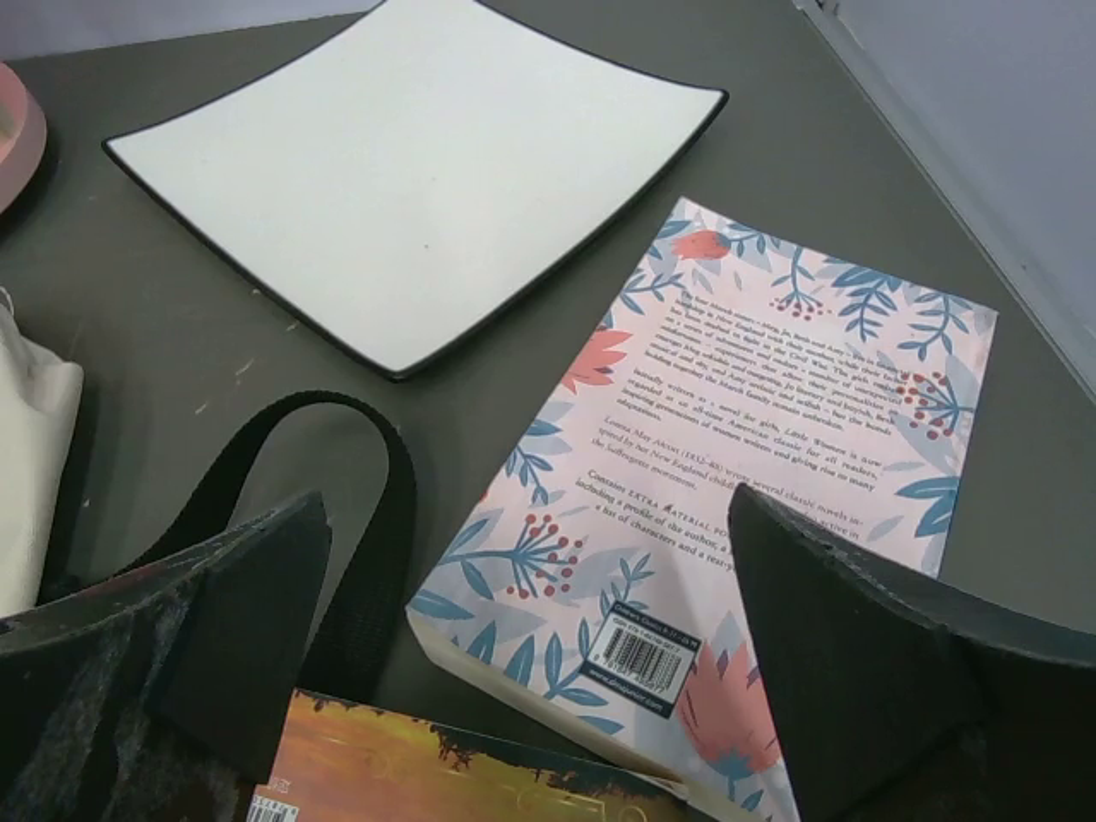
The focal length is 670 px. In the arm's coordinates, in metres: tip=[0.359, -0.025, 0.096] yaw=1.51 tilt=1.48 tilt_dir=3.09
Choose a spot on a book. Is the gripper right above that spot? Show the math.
Book: pixel (771, 363)
Spot straight below the gripper: (543, 591)
Gap right in the image ≈ 0.080 m
Gap up in the image ≈ 0.080 m
Image right, in the arm's axes = (cos(yaw), sin(yaw)) = (cos(1.51), sin(1.51)) = (0.061, 0.998)
Image up, in the arm's axes = (-sin(yaw), cos(yaw)) = (-0.998, 0.061)
Move = gap right · image right + gap up · image up = 0.080 · (0.061, 0.998) + 0.080 · (-0.998, 0.061) = (-0.075, 0.085) m
Goal = tip + move = (0.359, -0.025) + (-0.075, 0.085) = (0.284, 0.060) m
Distance to move = √((-0.075)² + 0.085²) = 0.113 m
Lined up (within 0.02 m)? 0.113 ≥ 0.02, so no
